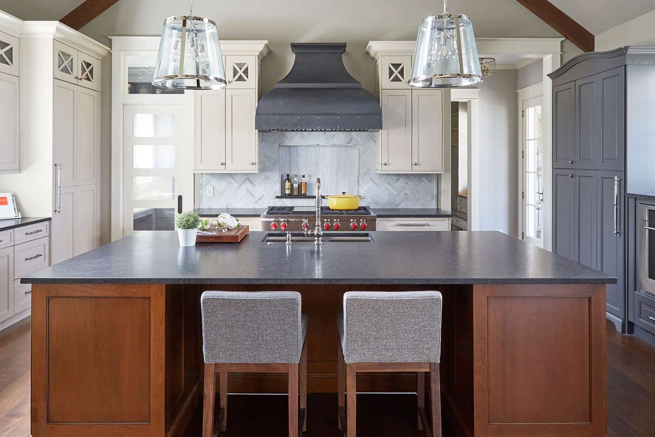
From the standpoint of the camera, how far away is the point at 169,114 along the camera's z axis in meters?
5.75

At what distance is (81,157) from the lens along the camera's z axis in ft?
17.6

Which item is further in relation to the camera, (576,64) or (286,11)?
(286,11)

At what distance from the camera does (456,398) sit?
2820mm

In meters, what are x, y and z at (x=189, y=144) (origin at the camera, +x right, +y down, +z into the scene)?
(-1.44, -0.77, 5.75)

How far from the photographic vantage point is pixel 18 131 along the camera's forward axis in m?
4.82

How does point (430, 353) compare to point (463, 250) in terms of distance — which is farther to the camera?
point (463, 250)

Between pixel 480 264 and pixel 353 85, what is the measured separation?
120 inches

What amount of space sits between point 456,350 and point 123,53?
4.63 m

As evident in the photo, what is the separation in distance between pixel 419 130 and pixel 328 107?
100 centimetres

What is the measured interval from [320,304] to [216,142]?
2.90m

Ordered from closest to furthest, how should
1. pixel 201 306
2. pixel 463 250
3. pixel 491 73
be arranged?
1. pixel 201 306
2. pixel 463 250
3. pixel 491 73

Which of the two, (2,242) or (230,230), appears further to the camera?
(2,242)

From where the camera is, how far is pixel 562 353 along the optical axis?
94.8 inches

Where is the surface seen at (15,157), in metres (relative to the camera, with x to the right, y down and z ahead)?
(-2.71, -0.53, 4.78)

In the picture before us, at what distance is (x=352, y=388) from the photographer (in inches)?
91.3

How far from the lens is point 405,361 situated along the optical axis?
230 centimetres

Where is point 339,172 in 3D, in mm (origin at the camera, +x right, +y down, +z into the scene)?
(126, -496, 5988)

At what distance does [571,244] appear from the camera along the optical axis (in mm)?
5004

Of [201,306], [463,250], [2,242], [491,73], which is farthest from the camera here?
[491,73]

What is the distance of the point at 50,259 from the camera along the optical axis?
4926mm

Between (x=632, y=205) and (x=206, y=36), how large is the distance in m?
3.38

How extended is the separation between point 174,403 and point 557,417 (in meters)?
1.76
